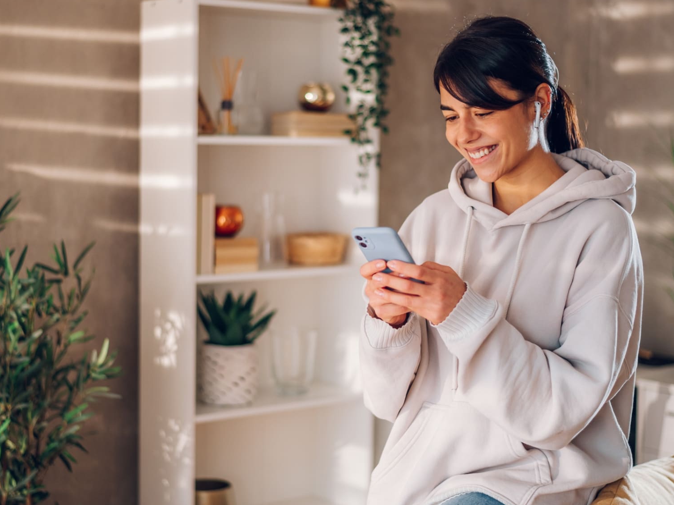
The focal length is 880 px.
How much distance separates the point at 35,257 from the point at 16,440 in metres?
0.65

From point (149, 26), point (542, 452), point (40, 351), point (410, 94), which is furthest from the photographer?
point (410, 94)

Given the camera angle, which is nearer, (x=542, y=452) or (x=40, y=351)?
(x=542, y=452)

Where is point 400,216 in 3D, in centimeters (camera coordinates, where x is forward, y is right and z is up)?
(357, 26, 15)

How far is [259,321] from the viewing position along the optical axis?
118 inches

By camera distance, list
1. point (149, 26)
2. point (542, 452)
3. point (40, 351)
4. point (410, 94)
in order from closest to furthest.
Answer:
point (542, 452) → point (40, 351) → point (149, 26) → point (410, 94)

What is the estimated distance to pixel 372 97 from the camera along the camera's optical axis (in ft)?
9.98

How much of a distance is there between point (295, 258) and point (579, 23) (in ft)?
6.21

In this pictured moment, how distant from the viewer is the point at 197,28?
2620 mm

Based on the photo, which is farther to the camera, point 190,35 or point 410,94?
point 410,94

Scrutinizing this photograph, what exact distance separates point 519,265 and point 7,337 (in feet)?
4.60

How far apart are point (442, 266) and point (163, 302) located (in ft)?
4.85

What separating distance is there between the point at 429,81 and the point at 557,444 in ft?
7.50

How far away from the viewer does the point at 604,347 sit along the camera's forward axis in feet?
4.88

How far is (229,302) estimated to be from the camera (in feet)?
9.50

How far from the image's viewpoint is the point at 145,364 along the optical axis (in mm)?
2869

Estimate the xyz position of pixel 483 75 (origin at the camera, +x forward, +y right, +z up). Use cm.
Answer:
(155, 26, 31)

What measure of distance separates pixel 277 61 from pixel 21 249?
1104 mm

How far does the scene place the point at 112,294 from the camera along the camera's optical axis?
2.92 m

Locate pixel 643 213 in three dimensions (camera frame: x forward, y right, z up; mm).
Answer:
(3853, 1337, 169)

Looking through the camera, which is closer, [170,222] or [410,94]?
[170,222]

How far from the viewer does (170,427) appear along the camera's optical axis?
9.18 ft

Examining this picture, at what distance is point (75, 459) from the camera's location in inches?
112
